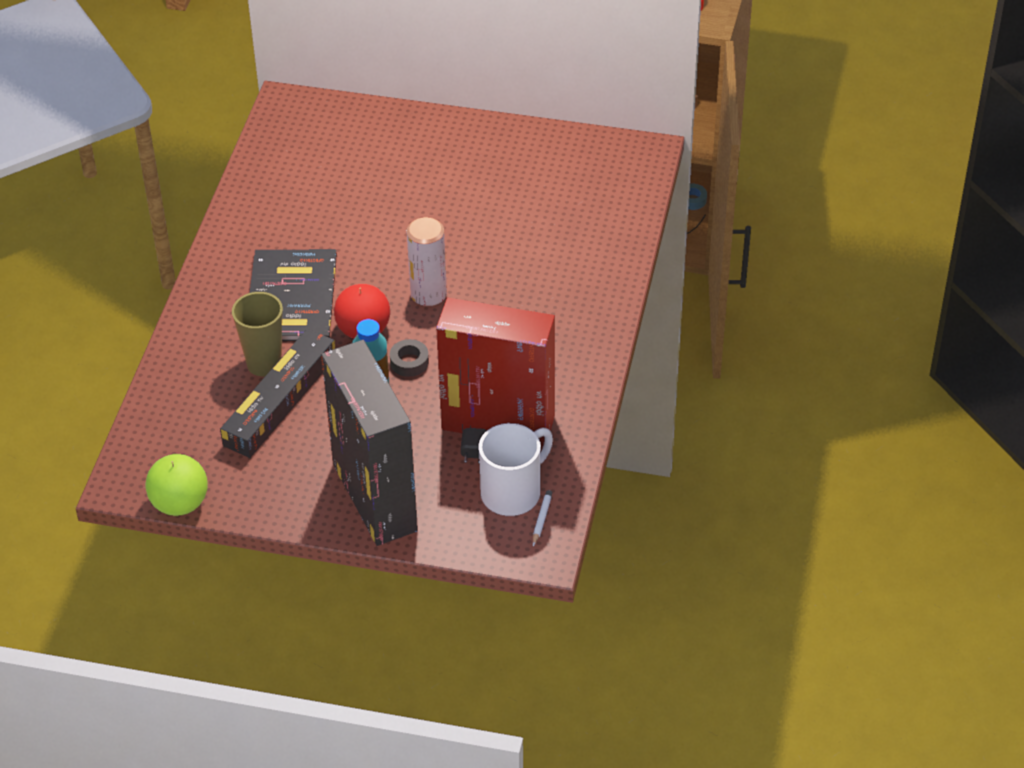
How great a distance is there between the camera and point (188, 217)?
4.660 meters

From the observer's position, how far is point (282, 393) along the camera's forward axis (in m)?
3.172

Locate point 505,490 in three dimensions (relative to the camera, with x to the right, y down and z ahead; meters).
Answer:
(-0.009, 0.141, 3.032)

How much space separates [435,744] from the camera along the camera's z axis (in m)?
2.621

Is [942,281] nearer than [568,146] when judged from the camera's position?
No

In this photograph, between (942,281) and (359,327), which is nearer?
(359,327)

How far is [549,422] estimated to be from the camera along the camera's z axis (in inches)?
123.90

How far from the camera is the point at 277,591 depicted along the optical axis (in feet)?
13.179

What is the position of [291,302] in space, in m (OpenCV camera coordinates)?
(-0.319, -0.118, 3.326)

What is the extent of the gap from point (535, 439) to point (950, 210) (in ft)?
6.151

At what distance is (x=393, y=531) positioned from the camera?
9.939 ft

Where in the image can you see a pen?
(542, 516)

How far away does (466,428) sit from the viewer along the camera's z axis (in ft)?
10.305

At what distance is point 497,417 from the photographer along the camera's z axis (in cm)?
312.6

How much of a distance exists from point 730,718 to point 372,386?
1.186m

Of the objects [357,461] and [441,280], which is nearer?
[357,461]

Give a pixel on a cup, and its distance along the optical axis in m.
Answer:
[259,330], 3.162 m

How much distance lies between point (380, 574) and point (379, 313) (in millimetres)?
905

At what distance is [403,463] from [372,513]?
3.75 inches
